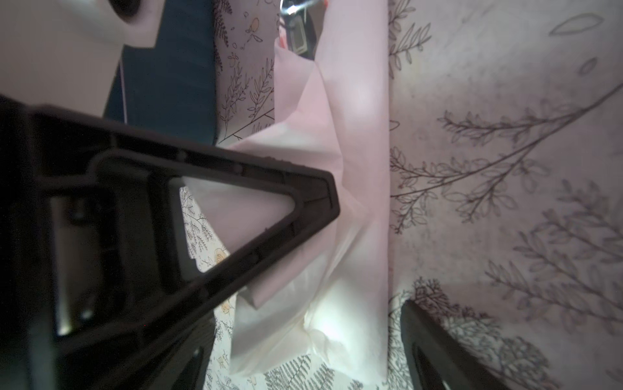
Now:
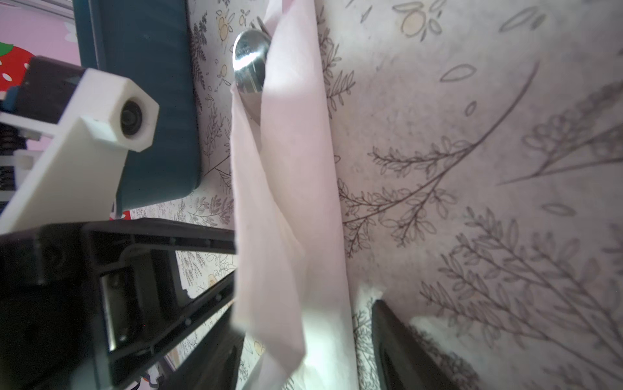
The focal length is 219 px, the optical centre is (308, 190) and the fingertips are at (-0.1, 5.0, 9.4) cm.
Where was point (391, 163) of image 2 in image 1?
[467, 130]
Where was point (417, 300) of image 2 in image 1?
[479, 281]
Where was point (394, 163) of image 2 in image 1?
[471, 130]
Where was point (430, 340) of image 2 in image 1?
[491, 322]
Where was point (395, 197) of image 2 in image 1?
[467, 168]
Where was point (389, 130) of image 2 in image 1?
[469, 93]
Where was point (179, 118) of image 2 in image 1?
[194, 74]
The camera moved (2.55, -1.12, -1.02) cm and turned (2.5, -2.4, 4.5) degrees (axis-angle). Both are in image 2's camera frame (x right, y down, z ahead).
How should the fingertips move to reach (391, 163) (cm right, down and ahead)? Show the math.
Same point in image 1: (467, 130)
Lens distortion: small
Corrected for the turn = (467, 130) rotated by (-2.5, 2.4, -4.5) degrees = (474, 126)
Parallax in x = 474 - 391 = 83 px
Pixels from centre = 474 - 308 = 166 px
Depth = (focal length × move right - pixels from centre × move ahead) / parallax = (219 × 2.55 - 166 × (-1.02)) / 83 = (558.45 - (-169.32)) / 83 = 727.77 / 83 = 8.8 cm
Right of the camera = (x - centre x) × depth / focal length = (391 - 308) × 8.8 / 219 = 3.3 cm
Down from the camera = (y - centre y) × depth / focal length = (163 - 190) × 8.8 / 219 = -1.1 cm
Offset = (right, down, depth) - fingertips = (3.3, -1.1, 8.8) - (-0.1, 5.0, 9.4) = (3.4, -6.1, -0.6) cm
Between the fingers? no
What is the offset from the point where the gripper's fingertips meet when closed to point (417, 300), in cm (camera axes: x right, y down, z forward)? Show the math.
Same point in image 1: (479, 281)
Lens distortion: small
Corrected for the turn = (479, 281) rotated by (-2.5, 2.4, -4.5) degrees = (505, 281)
Parallax in x = 505 - 417 = 88 px
Pixels from centre = 505 - 308 = 197 px
Depth = (focal length × move right - pixels from centre × move ahead) / parallax = (219 × 2.55 - 197 × (-1.02)) / 88 = (558.45 - (-200.94)) / 88 = 759.39 / 88 = 8.6 cm
Right of the camera ≈ 4.3 cm
Down from the camera ≈ 4.1 cm
Offset = (right, down, depth) - fingertips = (4.3, 4.1, 8.6) - (-0.1, 5.0, 9.4) = (4.4, -0.9, -0.8) cm
Between the fingers? maybe
